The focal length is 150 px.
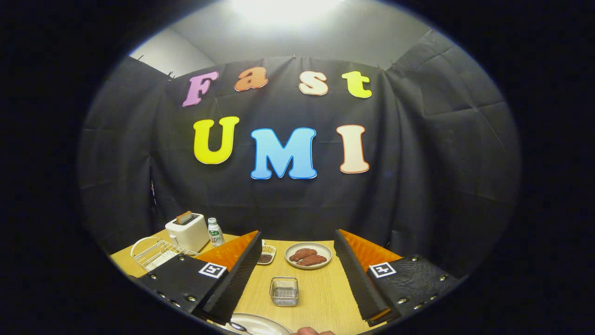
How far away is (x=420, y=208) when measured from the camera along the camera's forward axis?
0.615 metres

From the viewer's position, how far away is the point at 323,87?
769mm

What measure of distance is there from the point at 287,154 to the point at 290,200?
0.903ft

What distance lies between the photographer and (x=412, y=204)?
26.15 inches

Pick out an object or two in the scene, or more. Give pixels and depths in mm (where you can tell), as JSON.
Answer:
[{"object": "small wire basket", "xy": [284, 291]}, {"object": "white wire dish rack", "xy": [156, 251]}, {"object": "small bottle", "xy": [214, 231], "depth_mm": 508}, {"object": "pale plate", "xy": [261, 323]}, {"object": "white toaster", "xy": [188, 231], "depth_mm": 443}, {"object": "shiny spoon", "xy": [239, 326]}]

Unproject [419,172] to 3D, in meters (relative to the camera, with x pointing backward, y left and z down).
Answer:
(-0.639, -0.632, -0.008)

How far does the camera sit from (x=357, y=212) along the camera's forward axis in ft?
2.624

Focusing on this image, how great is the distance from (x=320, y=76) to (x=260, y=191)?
0.877 m

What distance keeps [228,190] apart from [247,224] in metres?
0.247

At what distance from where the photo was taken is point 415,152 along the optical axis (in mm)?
663

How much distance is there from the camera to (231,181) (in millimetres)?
771

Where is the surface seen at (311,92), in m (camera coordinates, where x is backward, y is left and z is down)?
(-0.769, -0.056, -0.537)

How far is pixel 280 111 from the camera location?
0.765 metres

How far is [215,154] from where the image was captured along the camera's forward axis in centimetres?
75.0

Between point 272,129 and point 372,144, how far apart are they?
553 millimetres
